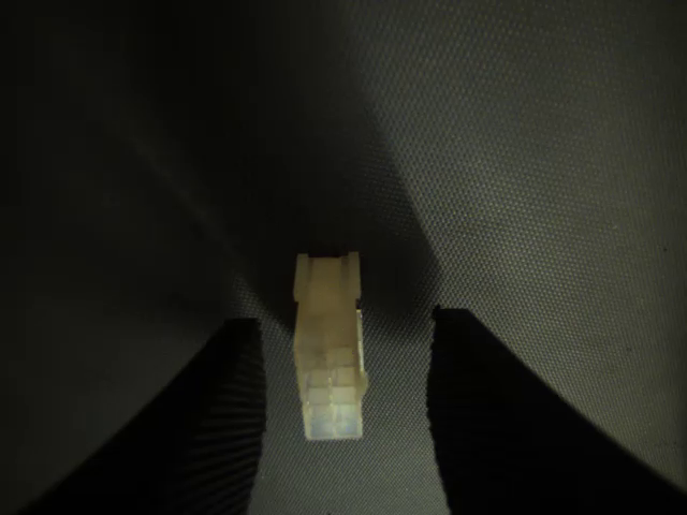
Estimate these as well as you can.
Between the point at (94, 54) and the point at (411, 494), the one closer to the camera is the point at (94, 54).
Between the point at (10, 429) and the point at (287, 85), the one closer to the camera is the point at (287, 85).
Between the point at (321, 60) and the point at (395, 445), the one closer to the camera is the point at (321, 60).
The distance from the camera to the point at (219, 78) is 11.9 cm.
